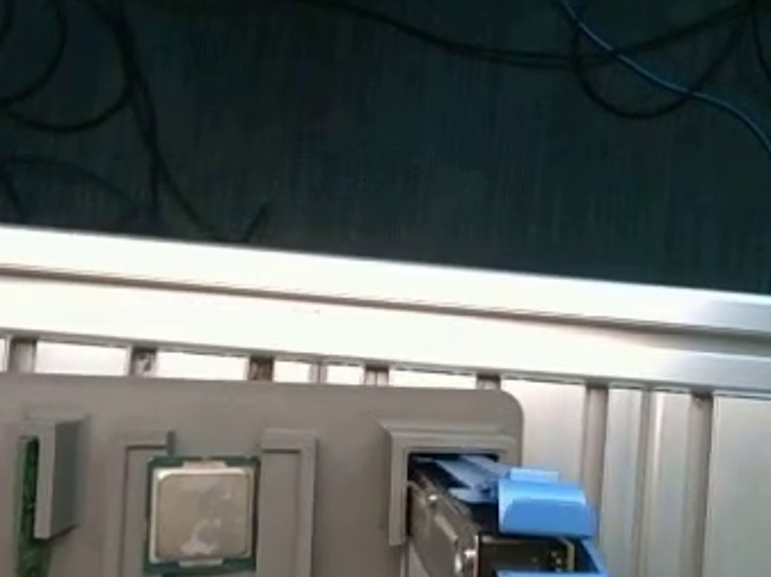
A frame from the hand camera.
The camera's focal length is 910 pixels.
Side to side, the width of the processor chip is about 32 mm.
